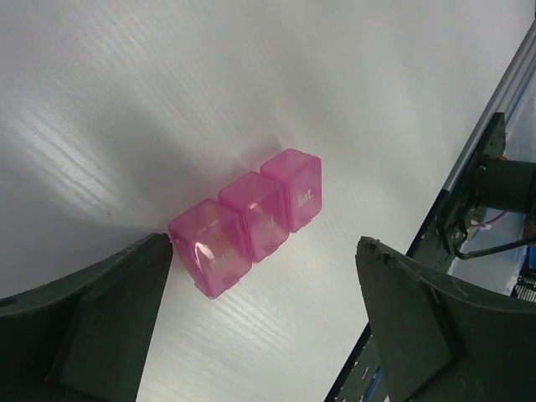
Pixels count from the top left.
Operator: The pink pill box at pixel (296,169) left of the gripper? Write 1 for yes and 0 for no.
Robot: 0
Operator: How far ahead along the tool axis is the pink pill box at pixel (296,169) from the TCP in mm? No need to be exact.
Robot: Looking down the gripper's axis, the fingertips are behind the pink pill box at pixel (296,169) by 37 mm.
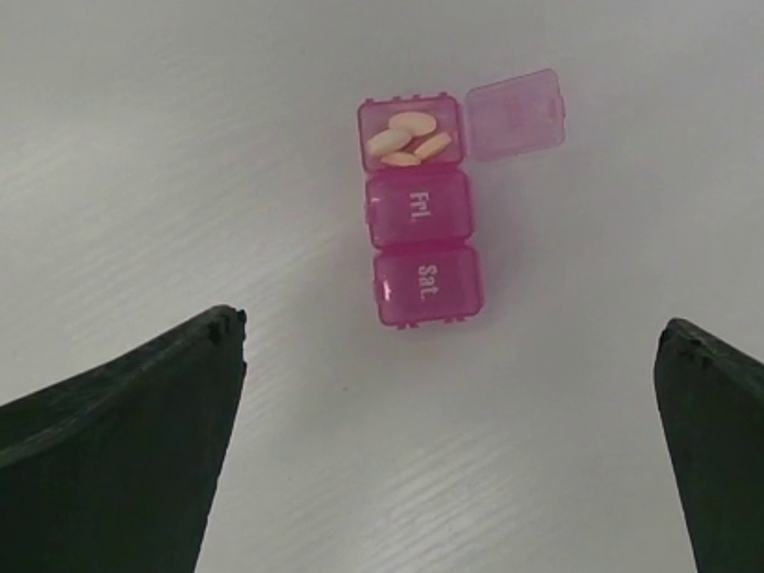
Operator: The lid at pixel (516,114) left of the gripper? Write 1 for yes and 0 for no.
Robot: 0
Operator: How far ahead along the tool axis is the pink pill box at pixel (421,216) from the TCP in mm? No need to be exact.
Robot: Looking down the gripper's axis, the fingertips are behind the pink pill box by 98 mm.
